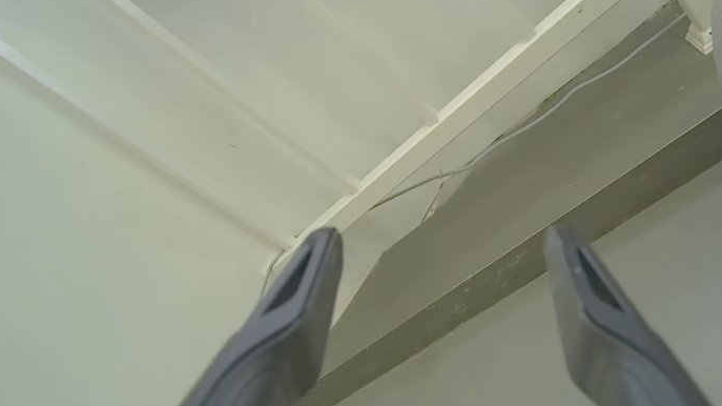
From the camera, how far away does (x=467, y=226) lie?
90.4 centimetres

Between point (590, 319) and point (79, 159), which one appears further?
point (79, 159)

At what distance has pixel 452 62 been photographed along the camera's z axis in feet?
3.225

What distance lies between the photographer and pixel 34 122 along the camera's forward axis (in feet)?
2.872

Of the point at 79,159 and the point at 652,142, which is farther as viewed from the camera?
the point at 79,159

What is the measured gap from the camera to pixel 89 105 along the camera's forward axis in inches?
34.62

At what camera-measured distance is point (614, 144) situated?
2.333 ft

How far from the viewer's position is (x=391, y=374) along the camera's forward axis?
935 millimetres

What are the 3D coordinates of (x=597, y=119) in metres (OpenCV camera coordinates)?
(0.375, -0.133, 0.780)

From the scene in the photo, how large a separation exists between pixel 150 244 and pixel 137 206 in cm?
6.9

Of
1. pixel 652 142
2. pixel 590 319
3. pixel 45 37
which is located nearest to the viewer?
pixel 590 319

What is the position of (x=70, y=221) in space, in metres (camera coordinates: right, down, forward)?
(-0.472, 0.030, 0.900)

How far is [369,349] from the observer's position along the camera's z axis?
92.6cm

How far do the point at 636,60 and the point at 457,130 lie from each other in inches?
12.54

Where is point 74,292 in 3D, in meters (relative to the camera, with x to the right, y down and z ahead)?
(-0.470, 0.148, 0.905)

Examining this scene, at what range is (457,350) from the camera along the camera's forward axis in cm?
82.8

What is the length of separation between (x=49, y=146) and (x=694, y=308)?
96.1 centimetres

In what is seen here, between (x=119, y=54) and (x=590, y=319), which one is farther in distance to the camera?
(x=119, y=54)

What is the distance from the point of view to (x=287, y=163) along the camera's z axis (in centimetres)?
102.5

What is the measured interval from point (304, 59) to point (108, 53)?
1.072 ft

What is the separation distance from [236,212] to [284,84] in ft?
0.876

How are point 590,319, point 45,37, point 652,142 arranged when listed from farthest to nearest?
point 45,37
point 652,142
point 590,319

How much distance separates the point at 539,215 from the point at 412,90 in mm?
271
